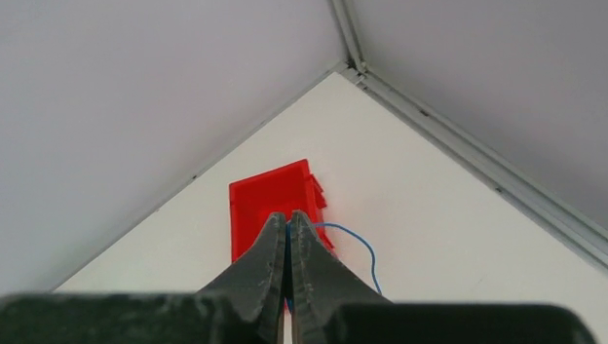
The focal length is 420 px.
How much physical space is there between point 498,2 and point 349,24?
0.336 meters

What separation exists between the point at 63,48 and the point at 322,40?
1.330ft

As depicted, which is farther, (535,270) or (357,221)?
(357,221)

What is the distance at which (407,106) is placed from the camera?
68.1 centimetres

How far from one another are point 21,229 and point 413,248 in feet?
1.918

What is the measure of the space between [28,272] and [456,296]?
2.182 feet

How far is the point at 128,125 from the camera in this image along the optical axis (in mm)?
632

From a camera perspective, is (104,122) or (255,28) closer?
(104,122)

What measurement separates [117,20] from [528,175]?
0.568 m

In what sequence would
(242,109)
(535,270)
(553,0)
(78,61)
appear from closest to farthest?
(553,0)
(535,270)
(78,61)
(242,109)

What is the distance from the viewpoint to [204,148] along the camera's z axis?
0.735 m

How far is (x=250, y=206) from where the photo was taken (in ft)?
2.015

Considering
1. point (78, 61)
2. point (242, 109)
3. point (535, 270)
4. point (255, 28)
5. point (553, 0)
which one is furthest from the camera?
point (242, 109)

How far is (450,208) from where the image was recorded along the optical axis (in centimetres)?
54.9

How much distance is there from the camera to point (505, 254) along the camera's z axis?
49.5 centimetres

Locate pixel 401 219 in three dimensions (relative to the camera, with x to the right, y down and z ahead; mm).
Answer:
(130, 63, 563)

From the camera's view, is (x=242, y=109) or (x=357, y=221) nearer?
(x=357, y=221)

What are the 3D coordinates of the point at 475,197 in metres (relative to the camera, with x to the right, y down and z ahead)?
(0.220, 0.033, 0.546)

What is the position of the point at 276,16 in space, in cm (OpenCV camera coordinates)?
(-4.4, -24.6, 66.2)

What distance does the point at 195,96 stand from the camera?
0.667m

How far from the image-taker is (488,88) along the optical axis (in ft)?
1.688

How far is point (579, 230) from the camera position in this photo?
0.486 meters

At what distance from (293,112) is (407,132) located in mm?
209
